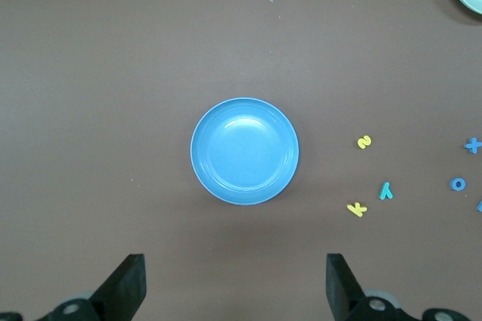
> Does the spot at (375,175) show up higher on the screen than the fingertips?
yes
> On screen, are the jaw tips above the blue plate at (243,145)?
no
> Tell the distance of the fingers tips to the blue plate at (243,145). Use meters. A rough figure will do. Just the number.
0.42
